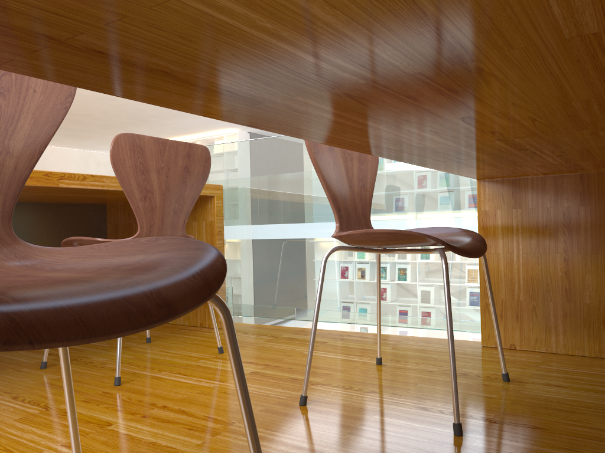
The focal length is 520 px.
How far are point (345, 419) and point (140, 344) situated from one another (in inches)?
41.6

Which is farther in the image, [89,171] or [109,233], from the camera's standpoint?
[89,171]

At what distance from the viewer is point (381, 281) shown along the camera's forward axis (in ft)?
6.47

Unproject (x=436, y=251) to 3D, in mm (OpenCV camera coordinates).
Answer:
(290, 54, 1135)

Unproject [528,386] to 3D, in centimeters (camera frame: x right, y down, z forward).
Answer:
(56, 40, 130)

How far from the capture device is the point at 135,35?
39 cm

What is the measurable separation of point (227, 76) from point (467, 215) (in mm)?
1467

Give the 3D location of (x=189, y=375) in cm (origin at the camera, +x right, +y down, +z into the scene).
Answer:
(-32, 42, 149)

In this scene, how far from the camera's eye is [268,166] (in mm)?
2211

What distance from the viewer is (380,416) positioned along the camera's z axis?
44.3 inches

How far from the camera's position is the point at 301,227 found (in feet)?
7.02

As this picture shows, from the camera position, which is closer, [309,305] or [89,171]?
[309,305]

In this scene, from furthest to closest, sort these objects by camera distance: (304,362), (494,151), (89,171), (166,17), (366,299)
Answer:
(89,171), (366,299), (304,362), (494,151), (166,17)

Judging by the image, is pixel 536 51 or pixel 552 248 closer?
pixel 536 51

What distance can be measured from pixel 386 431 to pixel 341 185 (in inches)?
23.5

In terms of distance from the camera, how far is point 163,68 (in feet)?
1.55

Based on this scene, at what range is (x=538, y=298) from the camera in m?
1.64

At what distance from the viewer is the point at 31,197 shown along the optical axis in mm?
2008

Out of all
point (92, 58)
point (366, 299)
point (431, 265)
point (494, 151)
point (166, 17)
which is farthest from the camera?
point (366, 299)

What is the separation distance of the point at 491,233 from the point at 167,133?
9148mm

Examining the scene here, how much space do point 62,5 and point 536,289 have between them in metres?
1.62

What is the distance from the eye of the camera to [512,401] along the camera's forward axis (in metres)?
1.20

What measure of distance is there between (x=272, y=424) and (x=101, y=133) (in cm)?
990
